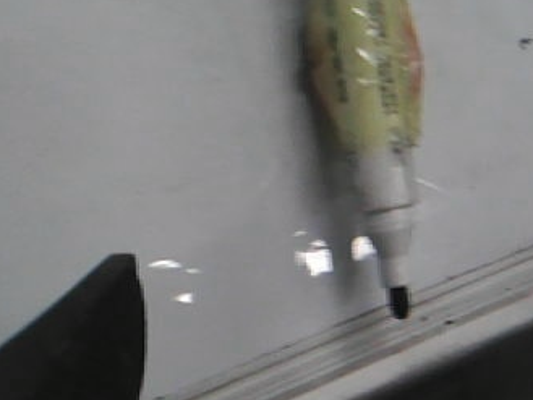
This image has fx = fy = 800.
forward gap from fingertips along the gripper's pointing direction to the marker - 3.1 in.
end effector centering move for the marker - 0.2 in to the right; 0.7 in up.
